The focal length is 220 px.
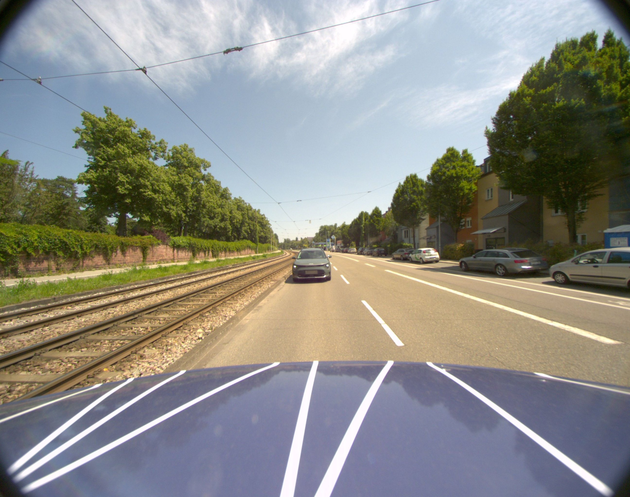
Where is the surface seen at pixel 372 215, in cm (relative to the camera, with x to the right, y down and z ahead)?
(1361, -858, 5334)

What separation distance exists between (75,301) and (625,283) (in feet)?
60.2

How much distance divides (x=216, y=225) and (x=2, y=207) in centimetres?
2674

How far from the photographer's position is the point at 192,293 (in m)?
9.03

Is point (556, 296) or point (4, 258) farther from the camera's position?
point (4, 258)

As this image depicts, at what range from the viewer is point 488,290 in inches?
321

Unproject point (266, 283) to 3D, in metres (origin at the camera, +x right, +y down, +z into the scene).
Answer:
(-2.51, 1.63, 11.09)

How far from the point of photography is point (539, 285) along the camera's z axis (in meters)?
9.92

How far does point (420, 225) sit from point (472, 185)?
15.8m

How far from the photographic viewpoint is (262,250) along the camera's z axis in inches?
2708

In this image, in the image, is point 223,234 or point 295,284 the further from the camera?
point 223,234

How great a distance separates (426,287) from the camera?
8611 millimetres

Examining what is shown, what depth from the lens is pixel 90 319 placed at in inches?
225

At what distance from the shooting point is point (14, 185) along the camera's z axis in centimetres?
1785

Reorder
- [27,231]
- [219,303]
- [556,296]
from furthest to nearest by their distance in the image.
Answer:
[27,231] > [556,296] > [219,303]

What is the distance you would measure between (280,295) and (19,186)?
26689 millimetres

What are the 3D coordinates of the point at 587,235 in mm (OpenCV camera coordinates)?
(18212, -1015, 14835)

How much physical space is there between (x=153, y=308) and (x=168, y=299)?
1.29m

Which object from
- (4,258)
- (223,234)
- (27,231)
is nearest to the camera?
(4,258)

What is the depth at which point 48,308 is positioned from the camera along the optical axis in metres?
6.75

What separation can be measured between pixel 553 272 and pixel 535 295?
3.69 meters

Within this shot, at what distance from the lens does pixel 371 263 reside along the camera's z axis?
21.7m

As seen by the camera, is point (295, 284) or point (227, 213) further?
point (227, 213)
